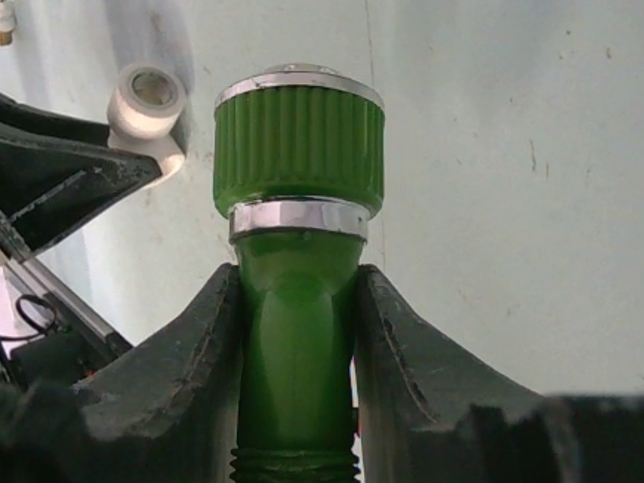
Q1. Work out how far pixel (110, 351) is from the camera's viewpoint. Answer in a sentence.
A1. It's 0.580 m away.

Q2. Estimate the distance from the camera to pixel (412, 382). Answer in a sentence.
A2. I'd say 0.080 m.

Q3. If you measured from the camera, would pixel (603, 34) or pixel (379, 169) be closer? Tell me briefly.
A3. Should be pixel (379, 169).

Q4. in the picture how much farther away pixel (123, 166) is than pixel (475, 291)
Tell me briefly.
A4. by 0.104 m

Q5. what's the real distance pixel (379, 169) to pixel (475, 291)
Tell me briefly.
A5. 0.114 m

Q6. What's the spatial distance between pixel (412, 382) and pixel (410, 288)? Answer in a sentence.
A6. I get 0.179 m.

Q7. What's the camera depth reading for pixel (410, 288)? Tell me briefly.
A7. 0.258 m from the camera.

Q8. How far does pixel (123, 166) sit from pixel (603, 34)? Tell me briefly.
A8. Around 0.248 m, point to point.

